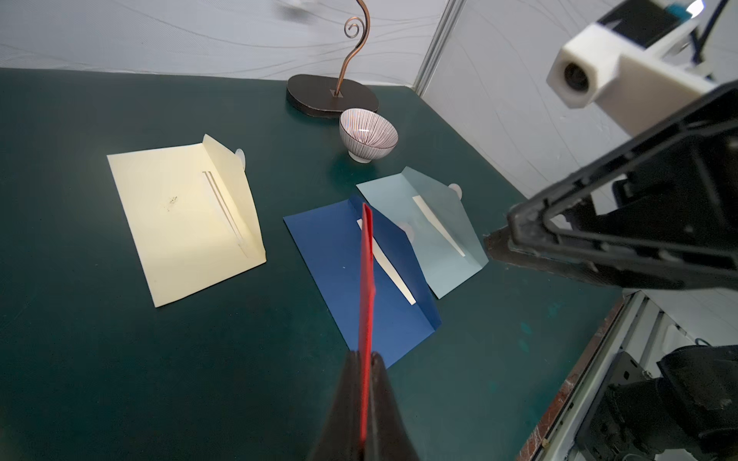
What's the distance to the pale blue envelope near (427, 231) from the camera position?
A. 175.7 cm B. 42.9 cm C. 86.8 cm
B

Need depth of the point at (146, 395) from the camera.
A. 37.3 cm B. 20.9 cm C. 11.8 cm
B

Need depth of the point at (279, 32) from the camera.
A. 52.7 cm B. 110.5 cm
A

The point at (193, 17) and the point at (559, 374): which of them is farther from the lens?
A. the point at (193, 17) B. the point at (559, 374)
A

